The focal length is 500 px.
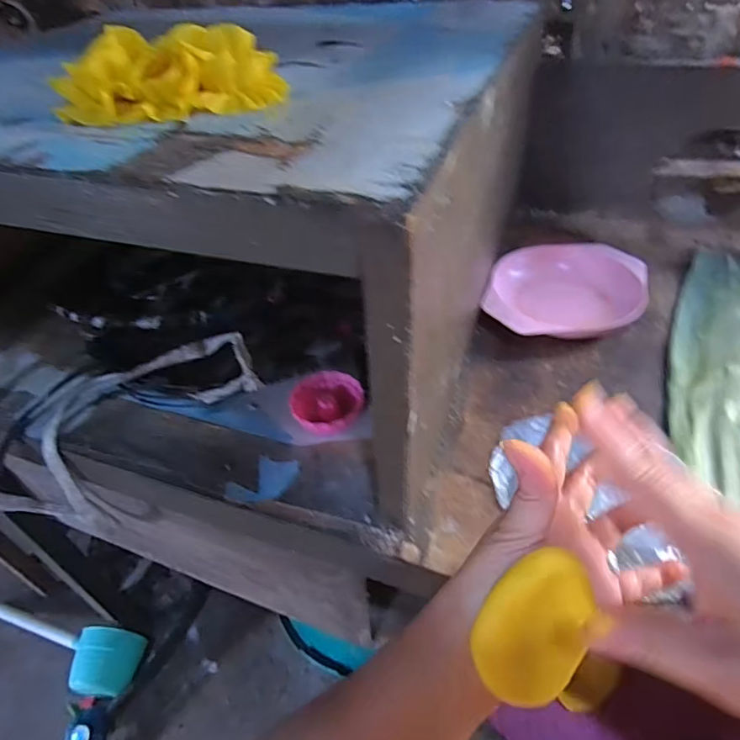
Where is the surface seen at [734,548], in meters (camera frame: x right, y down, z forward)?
(0.137, 0.067, 0.187)

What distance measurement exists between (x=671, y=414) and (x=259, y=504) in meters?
0.341

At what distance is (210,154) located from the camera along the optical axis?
0.247 metres

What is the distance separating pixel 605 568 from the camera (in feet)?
0.847

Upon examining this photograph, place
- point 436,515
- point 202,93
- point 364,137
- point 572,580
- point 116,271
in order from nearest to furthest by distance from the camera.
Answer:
1. point 572,580
2. point 364,137
3. point 202,93
4. point 436,515
5. point 116,271

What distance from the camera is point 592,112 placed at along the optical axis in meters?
0.621

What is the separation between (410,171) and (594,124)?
1.759 ft

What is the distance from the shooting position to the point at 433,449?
1.312 ft

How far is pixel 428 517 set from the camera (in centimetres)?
35.6

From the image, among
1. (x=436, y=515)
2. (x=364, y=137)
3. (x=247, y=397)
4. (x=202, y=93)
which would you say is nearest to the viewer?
(x=364, y=137)

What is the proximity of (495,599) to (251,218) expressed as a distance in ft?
0.648

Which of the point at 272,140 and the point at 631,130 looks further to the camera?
the point at 631,130

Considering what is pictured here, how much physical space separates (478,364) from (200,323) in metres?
0.282

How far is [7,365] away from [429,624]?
0.462 meters

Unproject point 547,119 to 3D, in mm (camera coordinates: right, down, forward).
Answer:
(225, -319, 632)

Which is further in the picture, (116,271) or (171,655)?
(171,655)

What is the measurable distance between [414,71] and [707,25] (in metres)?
0.561

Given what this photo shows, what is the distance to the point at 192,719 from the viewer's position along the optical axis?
2.972 feet

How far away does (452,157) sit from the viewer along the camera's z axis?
0.767 feet

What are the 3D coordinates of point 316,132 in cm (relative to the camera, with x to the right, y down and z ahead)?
(-2.9, -12.8, 26.7)

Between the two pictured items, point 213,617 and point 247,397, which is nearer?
point 247,397

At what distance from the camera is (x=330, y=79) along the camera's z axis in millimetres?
354

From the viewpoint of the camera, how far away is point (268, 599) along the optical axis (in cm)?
58.1
